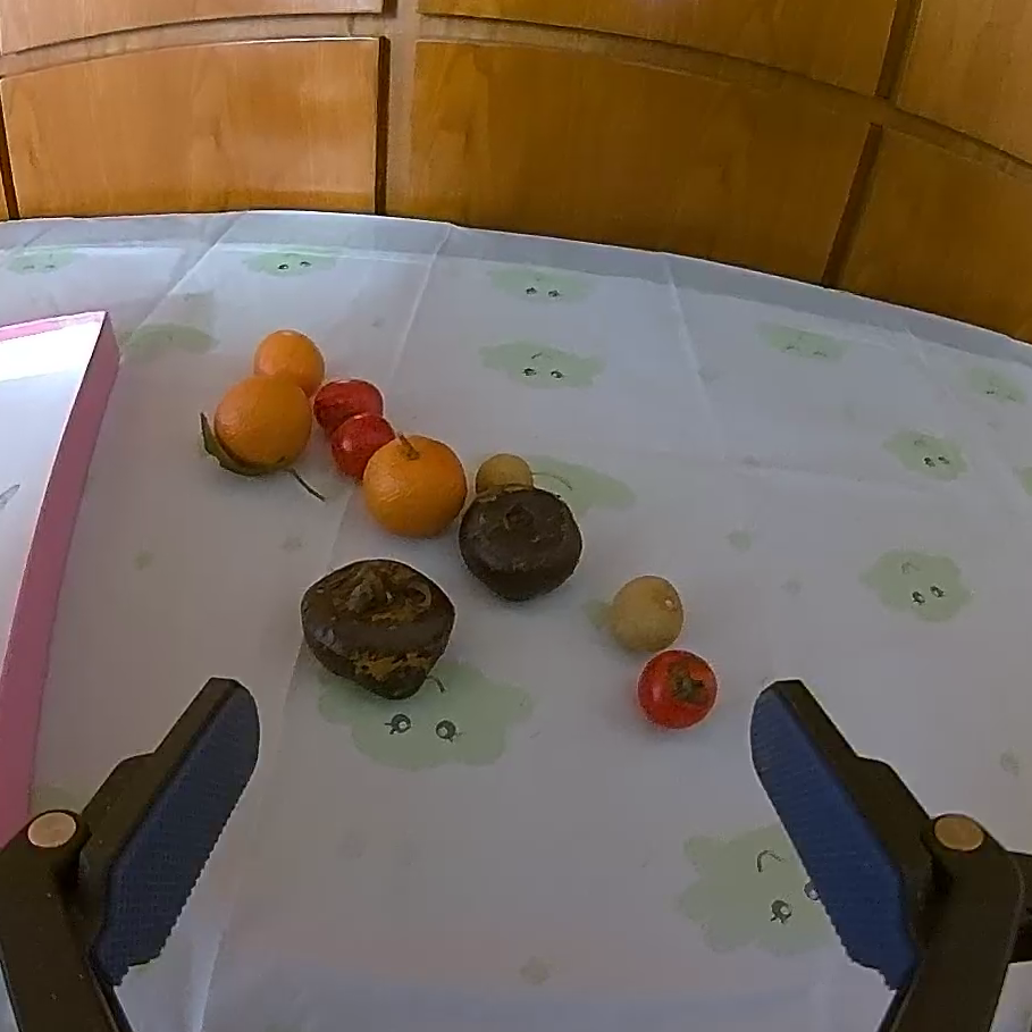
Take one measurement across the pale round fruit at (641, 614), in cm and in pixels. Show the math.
Physical span ≈ 2.7 cm
Edges: (606, 614), (684, 614)
Span in pixels = 684 - 606 = 78 px
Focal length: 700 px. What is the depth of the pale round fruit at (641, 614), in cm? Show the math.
Depth = focal length * physical span / span in pixels = 700 * 2.7 / 78 = 24.2 cm
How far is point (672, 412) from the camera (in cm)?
36.4
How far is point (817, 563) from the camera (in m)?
0.291
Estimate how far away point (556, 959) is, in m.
0.161
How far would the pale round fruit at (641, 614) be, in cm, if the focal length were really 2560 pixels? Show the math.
Depth = focal length * physical span / span in pixels = 2560 * 2.7 / 78 = 88.6 cm
